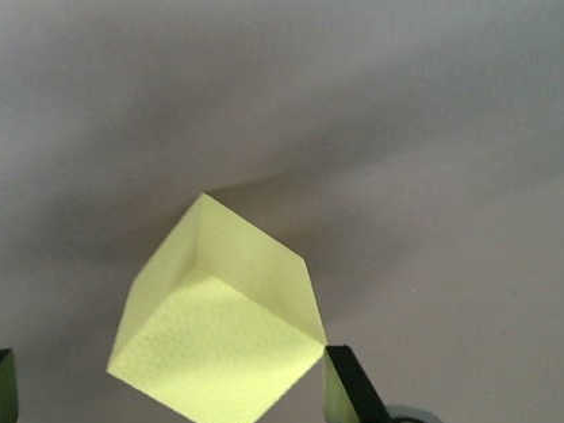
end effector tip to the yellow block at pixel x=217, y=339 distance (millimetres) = 31
